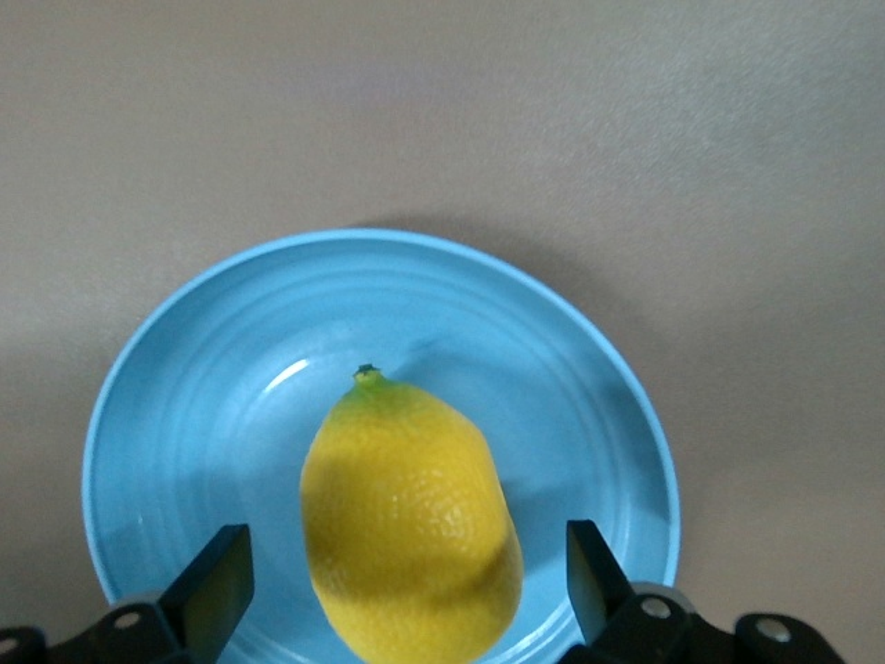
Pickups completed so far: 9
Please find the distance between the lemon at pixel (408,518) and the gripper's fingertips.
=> 3.5 centimeters
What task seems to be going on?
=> picking up or placing a lemon
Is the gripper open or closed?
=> open
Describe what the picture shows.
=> A yellow lemon with a green tip sits on a round blue dish on a plain greyish-beige surface, with two black gripper fingers on either side of it.
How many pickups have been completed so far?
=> 9 pickups
